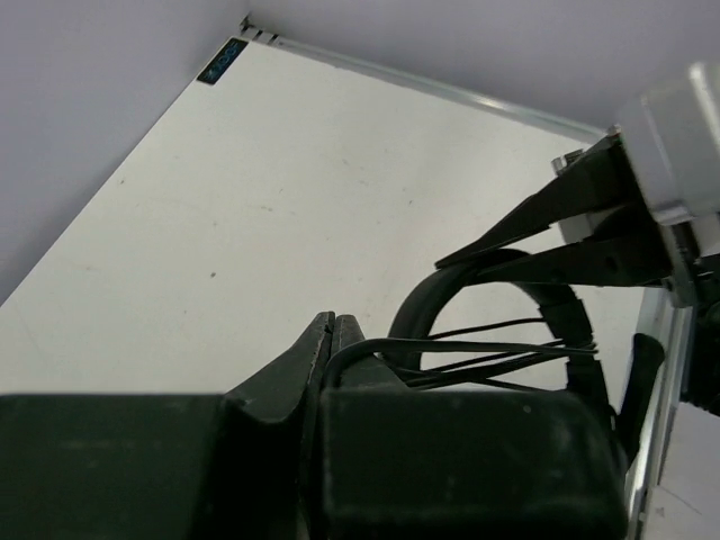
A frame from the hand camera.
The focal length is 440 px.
Tell me: the surface at x=176, y=39 or the surface at x=88, y=54, which is nearer the camera?
Answer: the surface at x=88, y=54
Which one is less deep in the scene, the surface at x=674, y=102 or the surface at x=63, y=60?
Answer: the surface at x=674, y=102
From where this photo was taken, how far away is the surface at x=165, y=99? (in cm)
Answer: 66.3 centimetres
depth of the surface at x=480, y=137
(in cm)
Answer: 62.3 centimetres
Where along the depth axis is the surface at x=398, y=285, counting from the camera? (in cm)
Answer: 53.2 centimetres
Calculate the distance from the surface at x=165, y=99 to the surface at x=88, y=54. (in cm)
Answer: 14.1 centimetres
